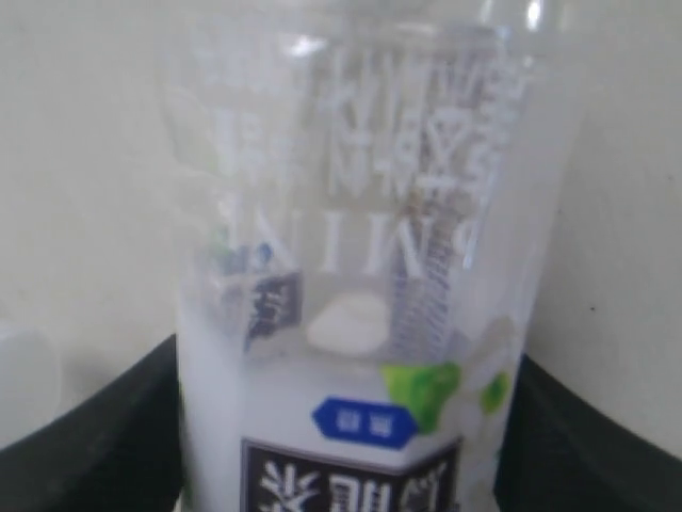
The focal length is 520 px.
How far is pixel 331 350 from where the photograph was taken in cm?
7.0

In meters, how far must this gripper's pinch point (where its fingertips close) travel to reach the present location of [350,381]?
0.051

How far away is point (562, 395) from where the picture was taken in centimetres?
9.0

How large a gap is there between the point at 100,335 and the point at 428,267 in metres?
0.115

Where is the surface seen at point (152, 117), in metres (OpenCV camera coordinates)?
(-0.045, -0.028, 0.128)

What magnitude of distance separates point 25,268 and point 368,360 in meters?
0.122

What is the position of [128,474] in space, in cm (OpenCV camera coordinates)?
(-2.7, 3.1, 6.8)

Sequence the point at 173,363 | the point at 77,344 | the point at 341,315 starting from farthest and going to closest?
the point at 77,344
the point at 173,363
the point at 341,315

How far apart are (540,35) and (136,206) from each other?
10.4 centimetres

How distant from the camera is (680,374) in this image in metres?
0.126

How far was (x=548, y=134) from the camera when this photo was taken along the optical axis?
0.115 m

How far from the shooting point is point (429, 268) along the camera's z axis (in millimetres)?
74

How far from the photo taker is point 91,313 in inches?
5.91

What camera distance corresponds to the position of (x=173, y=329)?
147 mm

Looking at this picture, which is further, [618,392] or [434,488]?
[618,392]

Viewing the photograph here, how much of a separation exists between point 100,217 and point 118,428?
78 mm

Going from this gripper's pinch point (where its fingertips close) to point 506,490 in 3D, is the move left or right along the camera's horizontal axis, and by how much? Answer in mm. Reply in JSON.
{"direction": "right", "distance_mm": 25}

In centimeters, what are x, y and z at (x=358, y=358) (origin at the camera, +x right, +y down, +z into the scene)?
(0.3, 1.7, 7.0)

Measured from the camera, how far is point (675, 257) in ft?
0.386

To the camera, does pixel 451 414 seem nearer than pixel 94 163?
Yes

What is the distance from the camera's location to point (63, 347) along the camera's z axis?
0.156 meters

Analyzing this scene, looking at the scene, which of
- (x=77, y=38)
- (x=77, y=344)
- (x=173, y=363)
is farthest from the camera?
(x=77, y=344)

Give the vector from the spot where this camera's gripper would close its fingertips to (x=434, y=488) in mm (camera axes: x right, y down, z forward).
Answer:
(12, 5, -42)

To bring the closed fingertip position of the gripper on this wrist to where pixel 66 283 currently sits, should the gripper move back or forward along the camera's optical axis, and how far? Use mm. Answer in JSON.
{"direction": "forward", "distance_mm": 29}

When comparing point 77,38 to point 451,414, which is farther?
point 77,38

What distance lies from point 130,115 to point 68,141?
1.9 cm

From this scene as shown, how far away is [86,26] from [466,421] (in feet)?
0.388
